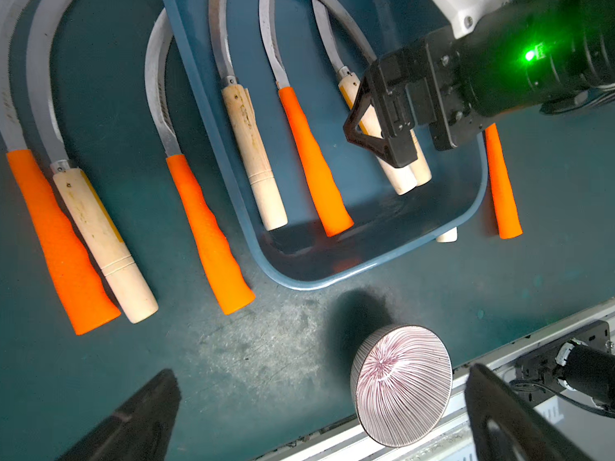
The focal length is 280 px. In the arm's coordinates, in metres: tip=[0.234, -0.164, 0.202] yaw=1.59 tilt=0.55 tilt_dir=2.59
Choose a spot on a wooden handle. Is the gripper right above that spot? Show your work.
Wooden handle: at (109, 250)
Going straight down, the gripper lands at: (253, 290)
Gap right in the image ≈ -0.115 m
Gap up in the image ≈ 0.039 m
Image right, in the arm's axes = (cos(yaw), sin(yaw)) = (cos(1.59), sin(1.59)) = (-0.019, 1.000)
Image up, in the arm's axes = (-sin(yaw), cos(yaw)) = (-1.000, -0.019)
Move = gap right · image right + gap up · image up = -0.115 · (-0.019, 1.000) + 0.039 · (-1.000, -0.019) = (-0.037, -0.116) m
Target = tip + move = (0.234, -0.164) + (-0.037, -0.116) = (0.197, -0.280) m
Distance to move = √((-0.037)² + (-0.116)²) = 0.122 m
Lined up (within 0.02 m)? 0.122 ≥ 0.02, so no
